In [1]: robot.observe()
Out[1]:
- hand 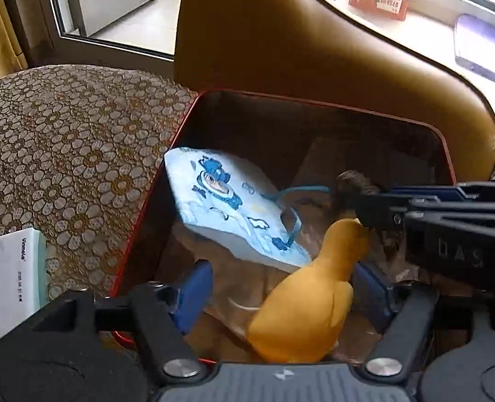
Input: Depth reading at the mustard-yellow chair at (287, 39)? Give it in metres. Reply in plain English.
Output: In camera coordinates, the mustard-yellow chair at (287, 39) has a depth of 0.490 m.
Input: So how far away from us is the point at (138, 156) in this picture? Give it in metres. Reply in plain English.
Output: In camera coordinates, the point at (138, 156) has a depth of 0.288 m.
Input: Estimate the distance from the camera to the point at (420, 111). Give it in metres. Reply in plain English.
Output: From the lens, the point at (420, 111) is about 0.458 m away.
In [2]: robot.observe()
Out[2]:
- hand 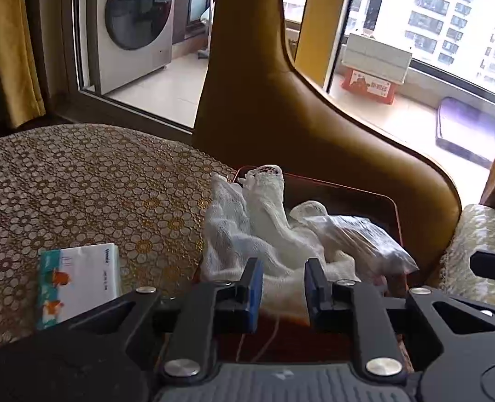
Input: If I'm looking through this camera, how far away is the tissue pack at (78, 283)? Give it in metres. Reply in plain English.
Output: The tissue pack at (78, 283) appears at a camera distance of 0.294 m.
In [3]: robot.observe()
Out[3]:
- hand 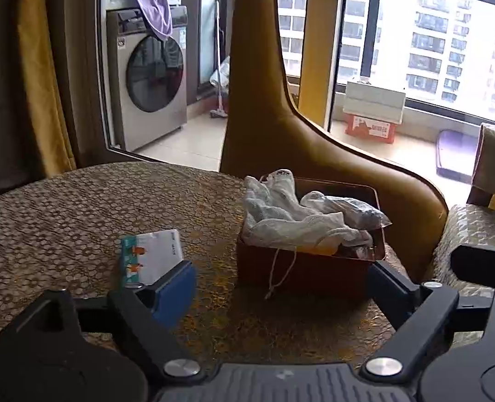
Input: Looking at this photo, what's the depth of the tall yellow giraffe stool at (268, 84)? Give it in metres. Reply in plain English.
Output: The depth of the tall yellow giraffe stool at (268, 84) is 0.836 m.
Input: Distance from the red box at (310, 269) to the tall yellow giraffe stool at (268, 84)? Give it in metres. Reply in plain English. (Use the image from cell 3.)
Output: The tall yellow giraffe stool at (268, 84) and the red box at (310, 269) are 0.579 m apart.
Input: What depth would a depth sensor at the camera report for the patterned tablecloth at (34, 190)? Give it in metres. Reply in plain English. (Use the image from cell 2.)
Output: Seen from the camera, the patterned tablecloth at (34, 190) lies at a depth of 0.404 m.
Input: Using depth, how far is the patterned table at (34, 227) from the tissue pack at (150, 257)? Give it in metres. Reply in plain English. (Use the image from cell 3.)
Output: Measured in 3D, the distance from the patterned table at (34, 227) to the tissue pack at (150, 257) is 0.257 m.
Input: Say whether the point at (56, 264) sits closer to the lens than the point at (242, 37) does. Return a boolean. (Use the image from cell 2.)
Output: True
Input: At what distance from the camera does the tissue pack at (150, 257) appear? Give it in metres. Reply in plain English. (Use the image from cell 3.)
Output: Measured from the camera, the tissue pack at (150, 257) is 0.438 m away.
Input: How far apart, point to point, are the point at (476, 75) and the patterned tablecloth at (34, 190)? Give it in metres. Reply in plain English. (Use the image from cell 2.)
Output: Straight-line distance, the point at (476, 75) to the patterned tablecloth at (34, 190): 2.503 m.
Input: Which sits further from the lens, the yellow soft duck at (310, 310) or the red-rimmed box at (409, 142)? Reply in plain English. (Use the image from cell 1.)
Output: Of the red-rimmed box at (409, 142) and the yellow soft duck at (310, 310), the one sitting further away is the red-rimmed box.
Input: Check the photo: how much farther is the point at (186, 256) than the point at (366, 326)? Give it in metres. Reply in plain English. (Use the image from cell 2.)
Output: Relative to the point at (366, 326), the point at (186, 256) is further back by 0.290 m.
